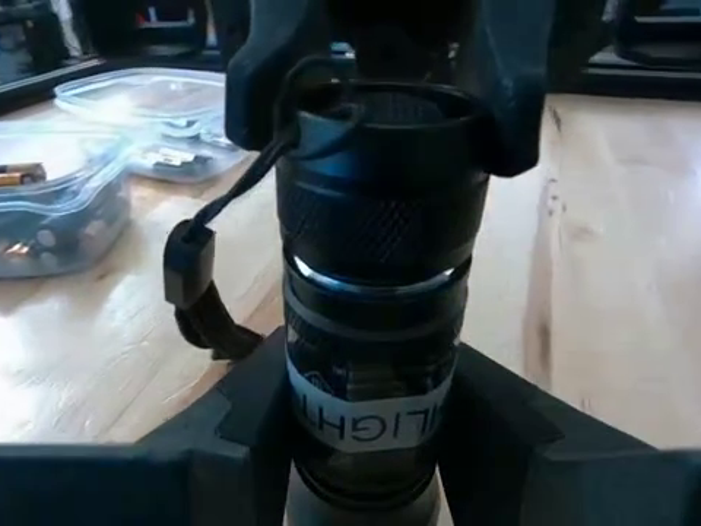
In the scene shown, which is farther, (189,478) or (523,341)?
(523,341)

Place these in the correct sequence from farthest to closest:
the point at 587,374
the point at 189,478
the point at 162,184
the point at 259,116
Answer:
1. the point at 162,184
2. the point at 587,374
3. the point at 259,116
4. the point at 189,478

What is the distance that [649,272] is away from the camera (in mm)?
258

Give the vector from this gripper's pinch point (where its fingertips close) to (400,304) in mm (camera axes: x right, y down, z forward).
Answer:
(6, -14, -45)

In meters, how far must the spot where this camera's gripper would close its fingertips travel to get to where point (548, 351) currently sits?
0.119

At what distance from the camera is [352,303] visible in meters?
0.065

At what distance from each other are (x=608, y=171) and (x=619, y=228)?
0.090m

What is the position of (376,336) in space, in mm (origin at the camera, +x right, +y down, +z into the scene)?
(3, 10, 66)

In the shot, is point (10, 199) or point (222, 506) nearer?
point (222, 506)

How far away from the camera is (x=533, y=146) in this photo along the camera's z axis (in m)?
0.063

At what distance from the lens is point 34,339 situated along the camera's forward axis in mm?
191

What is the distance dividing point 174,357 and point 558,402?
0.156 m

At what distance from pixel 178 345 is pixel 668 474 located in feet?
0.599

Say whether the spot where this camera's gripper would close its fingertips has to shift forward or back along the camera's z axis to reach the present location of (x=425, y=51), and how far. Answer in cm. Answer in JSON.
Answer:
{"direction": "forward", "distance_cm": 5.7}

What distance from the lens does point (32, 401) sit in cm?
16.4

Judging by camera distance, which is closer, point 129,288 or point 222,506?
point 222,506

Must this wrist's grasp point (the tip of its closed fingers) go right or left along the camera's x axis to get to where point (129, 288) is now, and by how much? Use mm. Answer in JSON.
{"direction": "left", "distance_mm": 110}

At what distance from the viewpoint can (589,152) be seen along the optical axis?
0.399 m

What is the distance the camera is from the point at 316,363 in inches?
2.78

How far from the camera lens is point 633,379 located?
0.188 metres

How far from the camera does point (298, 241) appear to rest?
0.217ft

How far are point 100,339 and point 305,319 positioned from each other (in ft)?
0.533

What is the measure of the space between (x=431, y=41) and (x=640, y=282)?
0.556 feet

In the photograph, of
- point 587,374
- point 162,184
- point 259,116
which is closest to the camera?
point 259,116

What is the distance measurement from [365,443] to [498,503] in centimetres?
2.1

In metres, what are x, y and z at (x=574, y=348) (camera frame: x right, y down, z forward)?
(0.092, 0.035, 0.202)

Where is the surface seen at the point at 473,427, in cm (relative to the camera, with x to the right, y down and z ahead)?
(1.9, 2.6, 7.7)
